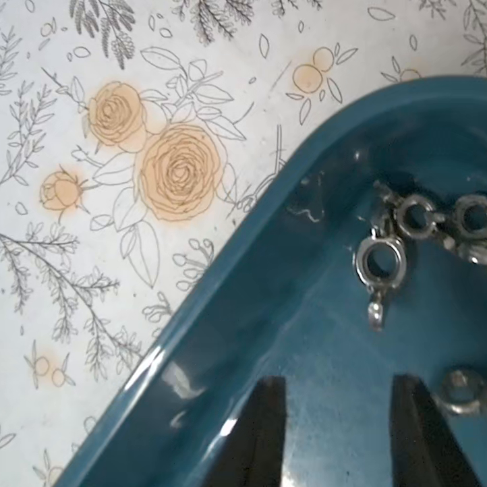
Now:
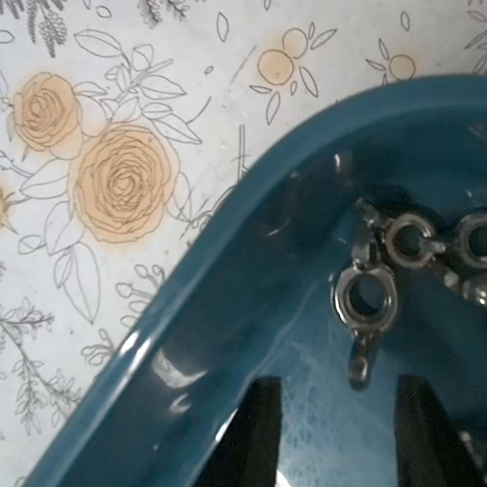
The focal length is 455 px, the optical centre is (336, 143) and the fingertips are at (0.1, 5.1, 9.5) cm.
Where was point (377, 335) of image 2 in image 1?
[389, 291]
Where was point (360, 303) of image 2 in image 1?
[376, 267]
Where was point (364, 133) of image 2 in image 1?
[383, 118]
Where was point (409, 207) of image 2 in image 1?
[415, 189]
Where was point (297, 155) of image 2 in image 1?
[325, 142]
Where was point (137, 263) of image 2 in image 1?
[191, 237]
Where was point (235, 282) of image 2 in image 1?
[271, 254]
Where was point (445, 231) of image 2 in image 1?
[445, 207]
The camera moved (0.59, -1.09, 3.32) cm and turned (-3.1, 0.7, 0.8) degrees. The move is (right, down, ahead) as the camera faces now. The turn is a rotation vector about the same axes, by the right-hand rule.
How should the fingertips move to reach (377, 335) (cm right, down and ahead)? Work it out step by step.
Same point in image 1: (389, 291)
Lens distortion: small
Corrected for the turn = (389, 291) rotated by (3.1, -0.7, -0.8) degrees = (384, 263)
Parallax in y = 263 - 335 = -72 px
Pixels from centre = 263 - 143 = 120 px
Depth = (focal length * move down - pixels from centre * move ahead) / parallax = (455 * (-1.09) - 120 * 3.32) / (-72) = (-495.95 - 398.4) / (-72) = -894.35 / (-72) = 12.4 cm
Right of the camera: about 1.1 cm
Down from the camera: about 4.9 cm
From the fingertips = (right, down, depth) - fingertips = (1.1, 4.9, 12.4) - (0.1, 5.1, 9.5) = (1.0, -0.2, 2.9) cm
Would closing now pinch that exact spot? no
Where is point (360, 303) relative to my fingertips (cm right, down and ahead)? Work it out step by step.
Same point in image 1: (376, 267)
Lens distortion: small
Corrected for the turn = (376, 267) rotated by (3.1, -0.7, -0.8) degrees = (371, 240)
Parallax in y = 240 - 303 = -63 px
Pixels from centre = 240 - 143 = 97 px
Depth = (focal length * move down - pixels from centre * move ahead) / parallax = (455 * (-1.09) - 97 * 3.32) / (-63) = (-495.95 - 322.04) / (-63) = -817.99 / (-63) = 13.0 cm
Right of the camera: about 0.7 cm
Down from the camera: about 4.3 cm
From the fingertips = (right, down, depth) - fingertips = (0.7, 4.3, 13.0) - (0.1, 5.1, 9.5) = (0.6, -0.8, 3.5) cm
Would closing now pinch that exact spot? no
